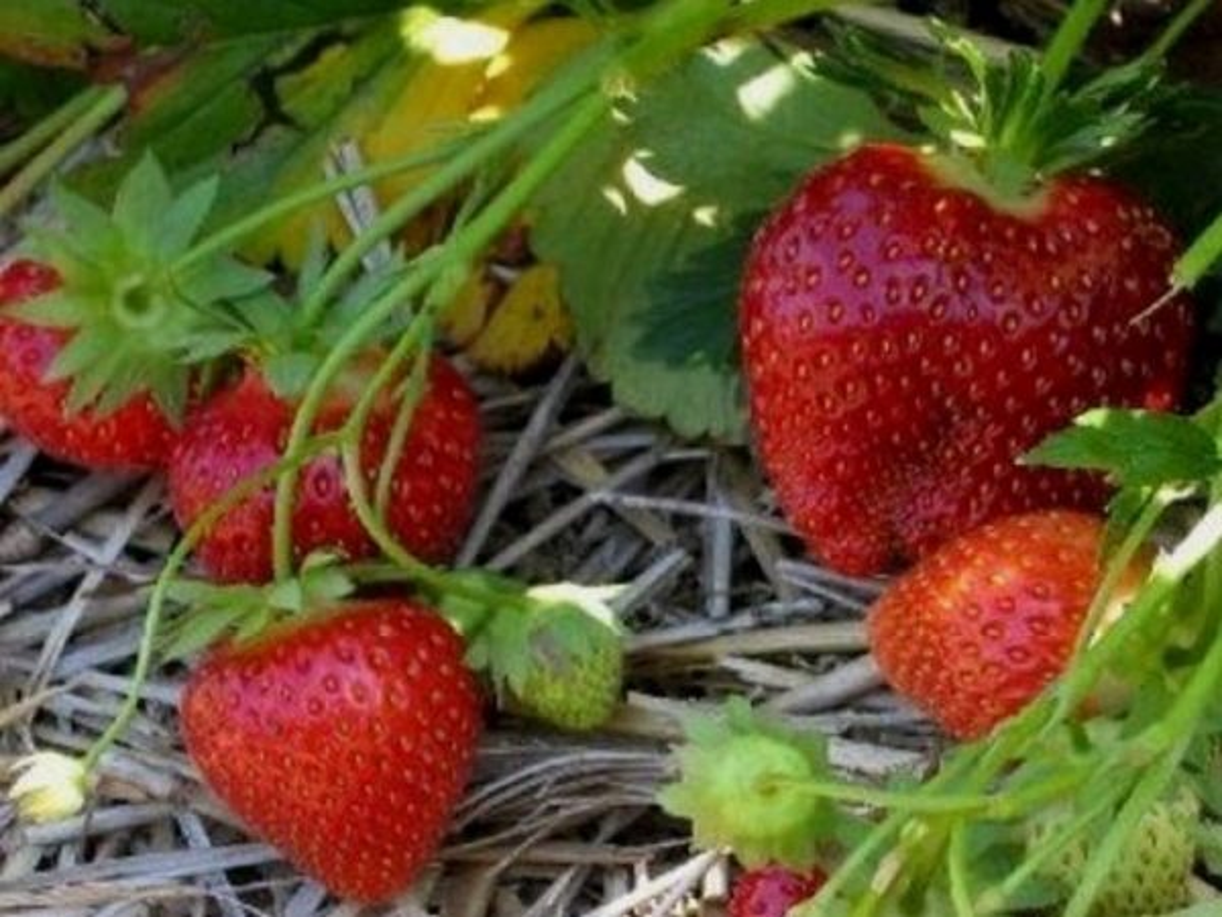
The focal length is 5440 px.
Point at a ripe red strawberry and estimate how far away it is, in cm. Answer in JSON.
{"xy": [943, 345], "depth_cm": 54.6}
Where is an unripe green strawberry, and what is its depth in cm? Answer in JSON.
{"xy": [550, 653], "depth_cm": 55.3}
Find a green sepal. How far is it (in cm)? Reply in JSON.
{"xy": [1005, 104], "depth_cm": 54.8}
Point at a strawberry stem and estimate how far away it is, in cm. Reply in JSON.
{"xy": [416, 288], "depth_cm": 54.5}
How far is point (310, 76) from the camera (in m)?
0.608
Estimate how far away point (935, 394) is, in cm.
54.8
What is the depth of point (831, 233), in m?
0.550
